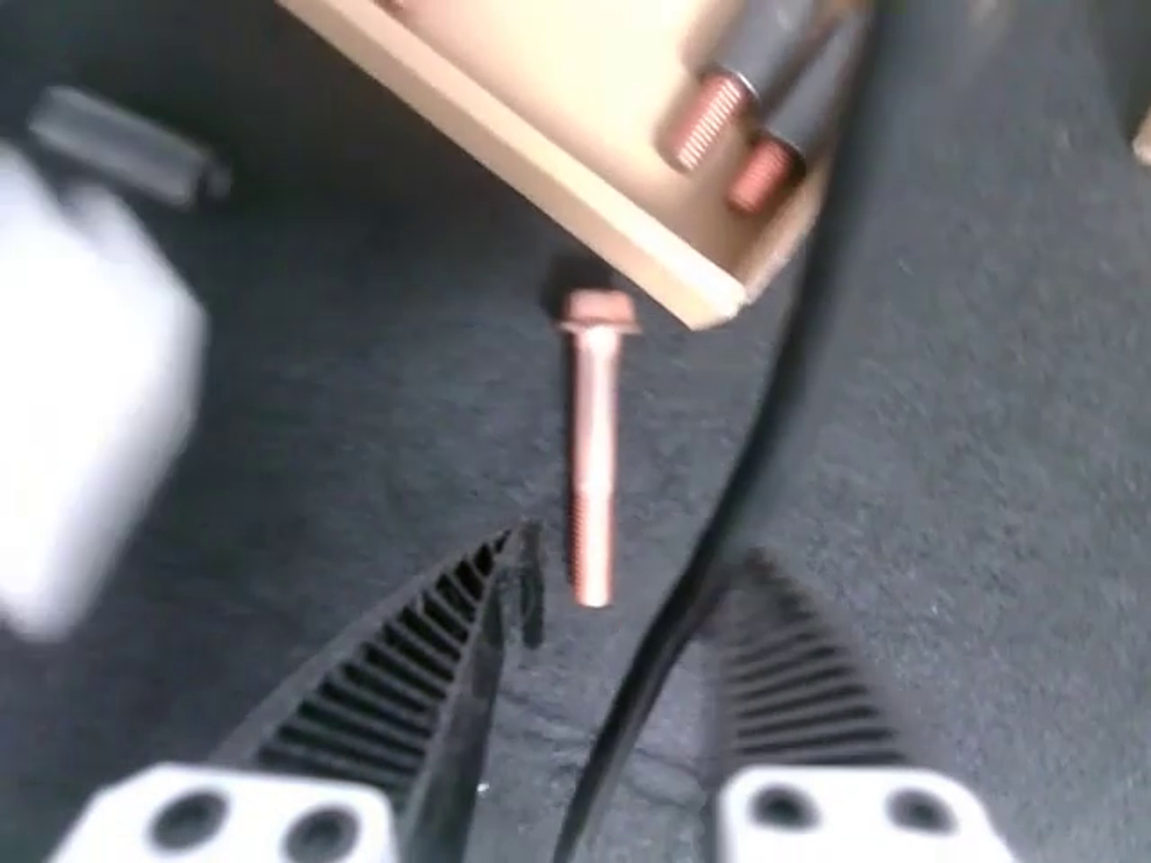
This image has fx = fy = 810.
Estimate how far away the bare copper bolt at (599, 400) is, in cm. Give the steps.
Real size: about 7.7 cm
Opposite edges: (599, 288), (599, 606)
Size in the image = 606 - 288 = 318 px
Distance = focal length * real size / size in the image = 810 * 7.7 / 318 = 19.6 cm
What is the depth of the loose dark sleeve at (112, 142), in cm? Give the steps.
Real size: about 4.9 cm
Opposite edges: (36, 108), (226, 194)
Size in the image = sqrt((226 - 36)^2 + (194 - 108)^2) = 209 px
Distance = focal length * real size / size in the image = 810 * 4.9 / 209 = 19.0 cm
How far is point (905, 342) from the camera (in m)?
0.208
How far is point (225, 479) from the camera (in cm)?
19.7
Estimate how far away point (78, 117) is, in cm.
19.0
